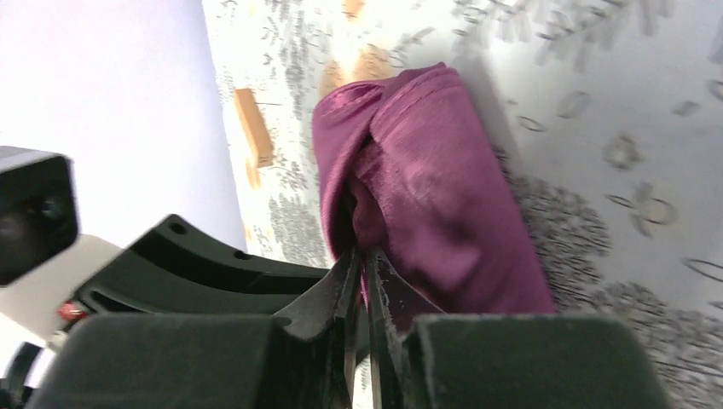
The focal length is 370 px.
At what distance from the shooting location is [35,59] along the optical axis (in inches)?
17.40

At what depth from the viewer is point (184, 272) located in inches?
6.44

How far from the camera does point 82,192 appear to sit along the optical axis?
0.506 metres

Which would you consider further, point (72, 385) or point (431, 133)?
point (431, 133)

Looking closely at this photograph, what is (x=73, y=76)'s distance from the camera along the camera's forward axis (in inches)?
18.27

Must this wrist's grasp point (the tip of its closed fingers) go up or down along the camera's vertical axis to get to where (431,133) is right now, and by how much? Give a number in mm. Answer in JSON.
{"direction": "up", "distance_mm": 41}

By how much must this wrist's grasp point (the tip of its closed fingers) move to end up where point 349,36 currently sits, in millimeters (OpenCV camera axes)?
(-7, -98, 20)

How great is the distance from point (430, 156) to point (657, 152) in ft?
0.178

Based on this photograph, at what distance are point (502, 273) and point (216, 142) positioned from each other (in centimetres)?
55.2

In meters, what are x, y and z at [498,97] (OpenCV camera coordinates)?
(0.038, -0.032, 0.105)

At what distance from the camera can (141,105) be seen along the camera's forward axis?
20.04 inches

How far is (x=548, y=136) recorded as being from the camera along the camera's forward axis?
9.4cm

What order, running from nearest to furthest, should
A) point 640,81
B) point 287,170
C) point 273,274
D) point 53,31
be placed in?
1. point 640,81
2. point 273,274
3. point 287,170
4. point 53,31

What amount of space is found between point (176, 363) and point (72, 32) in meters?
0.590

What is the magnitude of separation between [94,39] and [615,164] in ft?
1.933

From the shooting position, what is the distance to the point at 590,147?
0.085 meters

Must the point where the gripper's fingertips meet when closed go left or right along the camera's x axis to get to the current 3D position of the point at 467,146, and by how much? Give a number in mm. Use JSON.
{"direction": "right", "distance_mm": 31}

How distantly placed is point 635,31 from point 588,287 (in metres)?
0.059

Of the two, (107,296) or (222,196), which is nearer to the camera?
(107,296)

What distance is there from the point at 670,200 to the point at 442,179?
5.3 cm

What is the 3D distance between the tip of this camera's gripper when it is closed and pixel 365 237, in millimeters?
16

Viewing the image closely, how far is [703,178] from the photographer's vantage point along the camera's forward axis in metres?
0.068

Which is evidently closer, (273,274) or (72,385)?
(72,385)

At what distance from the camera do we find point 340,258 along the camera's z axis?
0.418 ft

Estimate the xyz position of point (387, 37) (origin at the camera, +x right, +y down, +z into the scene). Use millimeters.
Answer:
(9, -67, 143)

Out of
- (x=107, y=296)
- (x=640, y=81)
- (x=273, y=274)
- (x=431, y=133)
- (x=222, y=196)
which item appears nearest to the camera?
(x=640, y=81)

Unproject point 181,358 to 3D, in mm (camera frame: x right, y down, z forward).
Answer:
(-16, 13, 32)
